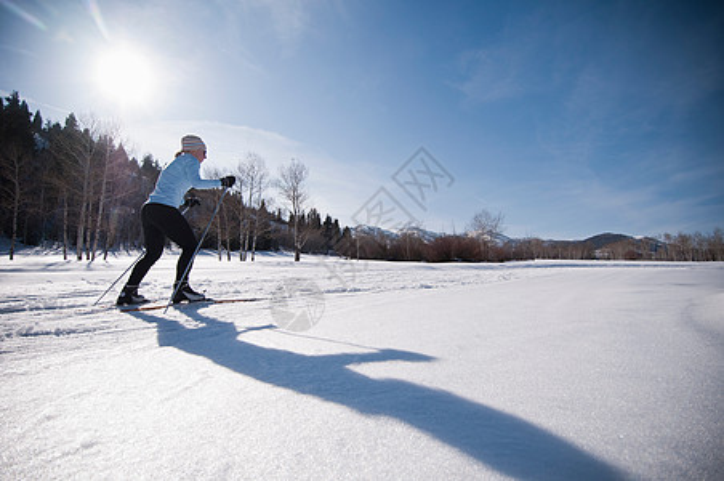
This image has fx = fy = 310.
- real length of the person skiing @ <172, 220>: 1.68 m.
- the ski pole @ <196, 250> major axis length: 1.32 m.
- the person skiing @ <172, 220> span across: 0.53 m.
